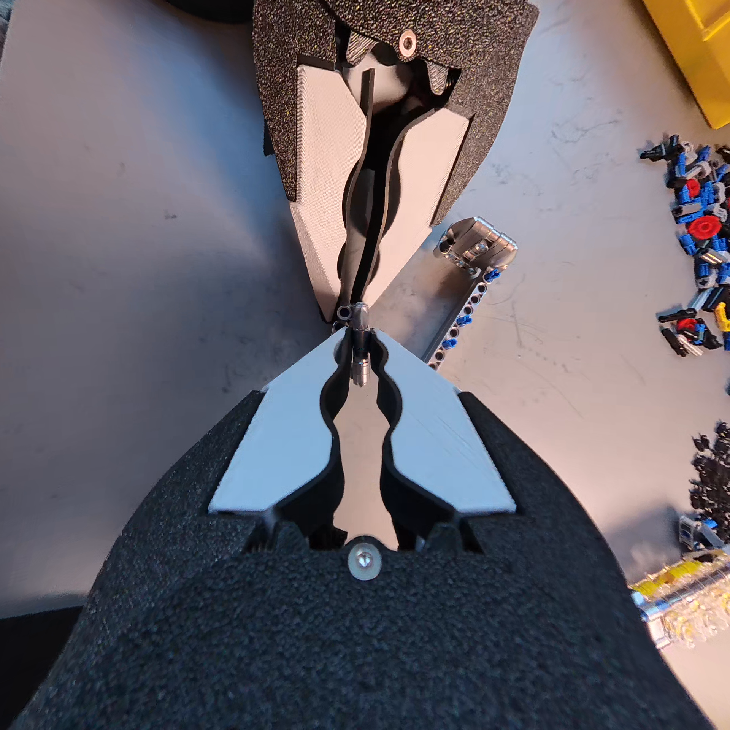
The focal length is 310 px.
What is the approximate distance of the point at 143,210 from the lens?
0.542ft

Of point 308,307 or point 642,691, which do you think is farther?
point 308,307

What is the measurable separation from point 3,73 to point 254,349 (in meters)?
0.18

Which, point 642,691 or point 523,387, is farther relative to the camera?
point 523,387

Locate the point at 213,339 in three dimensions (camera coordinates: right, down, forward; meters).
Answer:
(-0.084, -0.014, 0.170)

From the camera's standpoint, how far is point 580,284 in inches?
8.24

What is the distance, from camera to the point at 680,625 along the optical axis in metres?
0.17

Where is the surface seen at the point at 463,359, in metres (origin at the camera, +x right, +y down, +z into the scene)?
(0.062, -0.003, 0.194)

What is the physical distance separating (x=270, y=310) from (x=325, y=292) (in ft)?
0.14

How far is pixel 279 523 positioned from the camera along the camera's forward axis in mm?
62

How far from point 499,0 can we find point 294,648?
170mm

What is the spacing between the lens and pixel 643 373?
0.707ft

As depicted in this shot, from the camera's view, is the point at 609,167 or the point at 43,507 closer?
the point at 43,507

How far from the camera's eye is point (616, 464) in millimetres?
210

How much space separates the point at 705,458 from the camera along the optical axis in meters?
0.22

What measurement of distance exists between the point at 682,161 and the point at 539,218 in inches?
4.64

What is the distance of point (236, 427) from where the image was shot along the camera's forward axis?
8.3 cm
